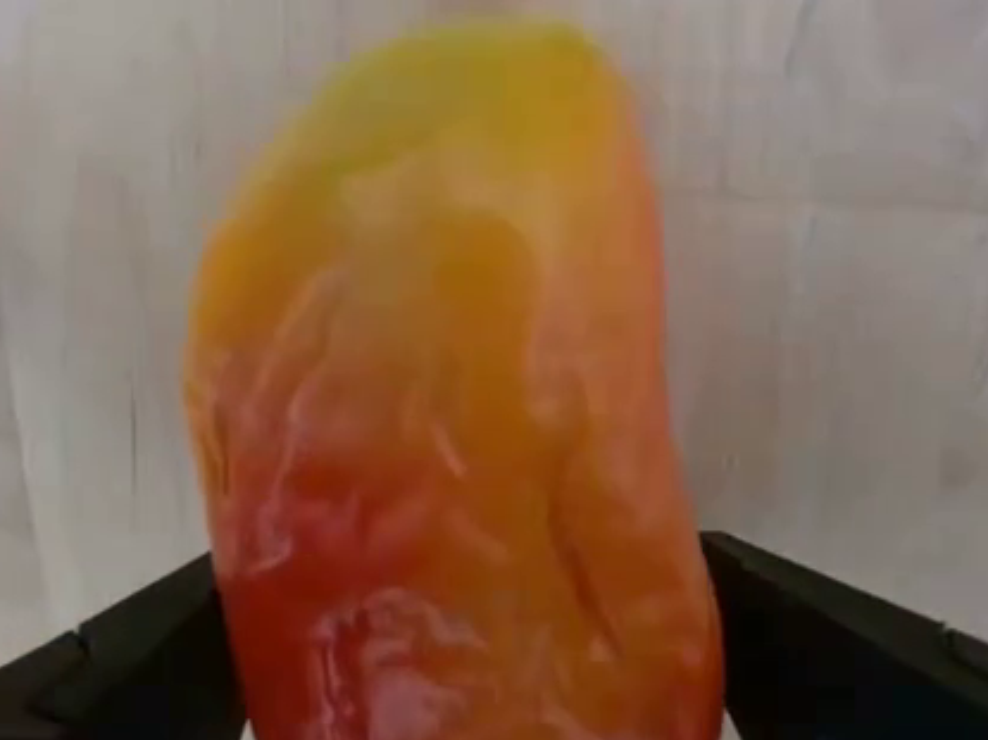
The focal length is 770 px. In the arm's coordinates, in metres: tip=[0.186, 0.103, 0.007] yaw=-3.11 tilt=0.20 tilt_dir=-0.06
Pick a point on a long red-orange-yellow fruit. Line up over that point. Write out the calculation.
Long red-orange-yellow fruit: pixel (446, 453)
Where the gripper would land: (473, 564)
Offset right in the image ≈ 0.000 m
Offset up in the image ≈ 0.028 m
Image right, in the arm's axes = (cos(yaw), sin(yaw)) = (cos(-3.11), sin(-3.11)) = (-1.000, -0.032)
Image up, in the arm's axes = (-sin(yaw), cos(yaw)) = (0.032, -1.000)
Move = offset right × image right + offset up × image up = 0.000 × (-1.000, -0.032) + 0.028 × (0.032, -1.000) = (0.001, -0.028) m
New position = tip + move = (0.186, 0.103) + (0.001, -0.028) = (0.187, 0.075) m
Length of the move = √(0.001² + (-0.028)²) = 0.028 m
Already lined up (within 0.02 m)? 0.028 ≥ 0.02, so no
